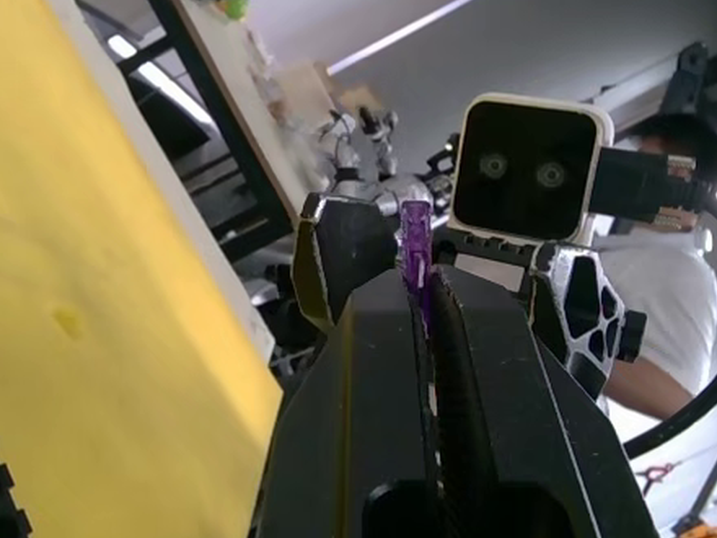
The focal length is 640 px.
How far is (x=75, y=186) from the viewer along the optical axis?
0.437m

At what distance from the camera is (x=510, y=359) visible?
0.071m

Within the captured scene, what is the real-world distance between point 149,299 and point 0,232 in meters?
0.149

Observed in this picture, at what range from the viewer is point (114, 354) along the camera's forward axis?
378 mm

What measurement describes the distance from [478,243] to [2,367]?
0.210m

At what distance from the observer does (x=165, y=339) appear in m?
0.459

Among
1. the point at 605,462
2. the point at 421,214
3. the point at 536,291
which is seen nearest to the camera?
the point at 605,462

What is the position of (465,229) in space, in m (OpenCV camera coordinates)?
(0.037, -0.014, 0.223)

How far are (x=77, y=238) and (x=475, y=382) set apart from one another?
386mm

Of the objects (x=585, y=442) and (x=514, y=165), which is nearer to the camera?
(x=585, y=442)

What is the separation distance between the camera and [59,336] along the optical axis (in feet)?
1.092

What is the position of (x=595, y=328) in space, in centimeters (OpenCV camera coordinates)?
(6.4, 1.6, 17.5)

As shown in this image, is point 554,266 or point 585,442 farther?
point 554,266

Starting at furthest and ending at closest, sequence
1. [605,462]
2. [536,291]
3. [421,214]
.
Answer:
1. [536,291]
2. [421,214]
3. [605,462]

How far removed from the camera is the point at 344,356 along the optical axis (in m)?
0.071

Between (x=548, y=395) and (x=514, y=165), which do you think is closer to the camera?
(x=548, y=395)

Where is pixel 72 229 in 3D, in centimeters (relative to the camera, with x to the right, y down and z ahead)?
(-18.0, -2.5, 40.1)

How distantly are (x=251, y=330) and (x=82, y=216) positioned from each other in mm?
280

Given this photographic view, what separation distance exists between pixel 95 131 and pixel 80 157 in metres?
0.064

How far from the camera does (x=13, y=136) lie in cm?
38.4

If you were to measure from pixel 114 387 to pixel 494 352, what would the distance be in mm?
332

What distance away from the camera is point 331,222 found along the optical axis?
14.2cm

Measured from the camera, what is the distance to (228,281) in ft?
2.244
